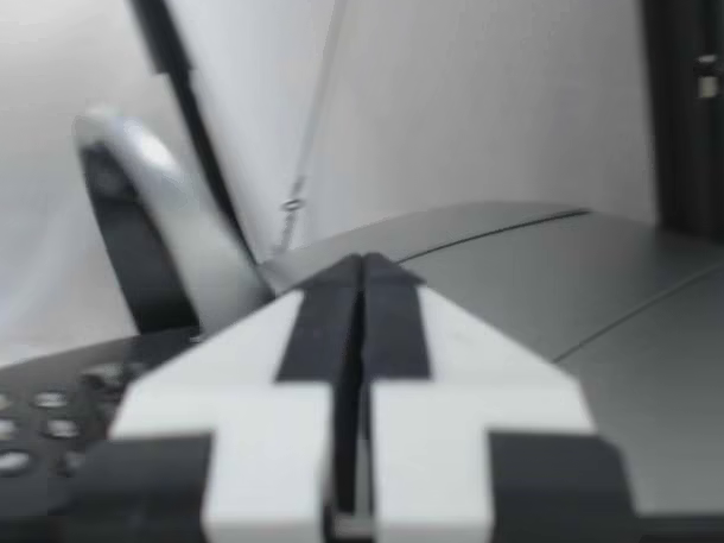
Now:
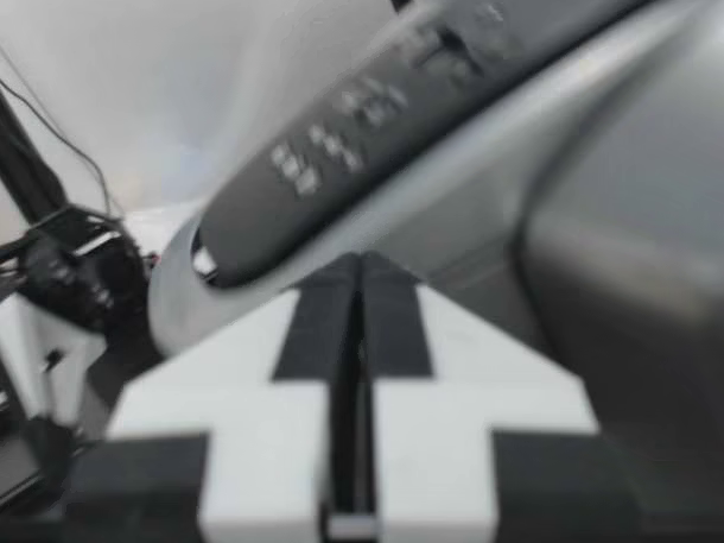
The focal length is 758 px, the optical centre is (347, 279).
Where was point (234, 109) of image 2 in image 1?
[41, 272]
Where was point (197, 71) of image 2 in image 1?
[4, 229]
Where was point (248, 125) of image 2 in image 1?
[55, 289]
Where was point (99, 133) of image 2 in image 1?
out of view
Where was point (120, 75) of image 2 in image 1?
out of view
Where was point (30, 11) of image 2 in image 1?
out of view
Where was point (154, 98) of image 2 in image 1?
out of view
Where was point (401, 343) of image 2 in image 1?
on the gripper
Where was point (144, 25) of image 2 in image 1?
out of view
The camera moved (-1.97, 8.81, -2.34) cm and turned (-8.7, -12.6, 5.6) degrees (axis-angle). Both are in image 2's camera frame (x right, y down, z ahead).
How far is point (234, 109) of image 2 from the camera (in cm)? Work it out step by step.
Match in image 1: (41, 272)
Lens distortion: small
With the camera's turn undone = (41, 272) rotated by (8.7, 12.6, -5.6) degrees = (215, 180)
Shift in y = 180 − 109 = 71 px
Pixels from centre = 180 − 279 = -99 px
Depth = (focal length × move down − pixels from centre × move ahead) / shift = (758 × 8.81 − (-99) × (-2.34)) / 71 = (6677.98 − 231.66) / 71 = 6446.32 / 71 = 90.8 cm
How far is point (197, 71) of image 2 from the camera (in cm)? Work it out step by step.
Match in image 1: (4, 229)
Lens distortion: small
With the camera's turn undone = (4, 229) rotated by (8.7, 12.6, -5.6) degrees = (177, 143)
Shift in y = 143 − 71 = 72 px
Pixels from centre = 143 − 279 = -136 px
Depth = (focal length × move down − pixels from centre × move ahead) / shift = (758 × 8.81 − (-136) × (-2.34)) / 72 = (6677.98 − 318.24) / 72 = 6359.74 / 72 = 88.3 cm
